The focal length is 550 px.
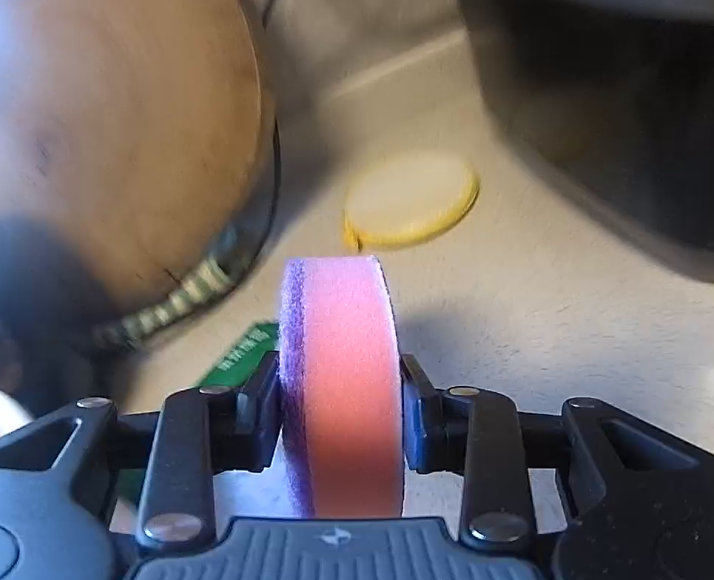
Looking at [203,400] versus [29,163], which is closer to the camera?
[203,400]

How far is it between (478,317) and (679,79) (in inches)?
6.75

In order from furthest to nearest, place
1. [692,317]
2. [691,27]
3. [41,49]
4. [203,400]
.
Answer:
[41,49]
[692,317]
[691,27]
[203,400]

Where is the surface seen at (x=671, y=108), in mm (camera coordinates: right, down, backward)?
(148, -81, -217)

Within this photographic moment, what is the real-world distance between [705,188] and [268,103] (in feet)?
1.01

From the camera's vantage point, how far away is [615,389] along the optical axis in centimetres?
25.0

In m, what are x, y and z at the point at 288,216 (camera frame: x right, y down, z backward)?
(-0.058, -0.061, -0.457)

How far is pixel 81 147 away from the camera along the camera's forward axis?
1.194 feet

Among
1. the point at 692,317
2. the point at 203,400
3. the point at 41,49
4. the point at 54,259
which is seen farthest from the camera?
the point at 54,259

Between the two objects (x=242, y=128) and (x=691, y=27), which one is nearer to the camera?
(x=691, y=27)

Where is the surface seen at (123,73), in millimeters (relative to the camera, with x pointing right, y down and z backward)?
(-164, -149, -341)

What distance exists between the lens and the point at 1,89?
1.136ft

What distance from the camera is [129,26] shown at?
0.33 meters

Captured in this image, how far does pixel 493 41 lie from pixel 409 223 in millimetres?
135

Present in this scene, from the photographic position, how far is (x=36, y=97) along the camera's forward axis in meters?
0.35

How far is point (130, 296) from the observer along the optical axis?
0.41 metres

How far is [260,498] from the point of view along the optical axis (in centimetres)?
26.1

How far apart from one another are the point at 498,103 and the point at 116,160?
10.87 inches

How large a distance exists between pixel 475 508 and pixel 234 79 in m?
0.34

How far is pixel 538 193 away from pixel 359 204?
0.433ft

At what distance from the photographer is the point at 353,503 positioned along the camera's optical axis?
11.5 centimetres

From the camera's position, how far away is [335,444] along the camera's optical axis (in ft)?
0.37

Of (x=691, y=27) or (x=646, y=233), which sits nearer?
(x=691, y=27)
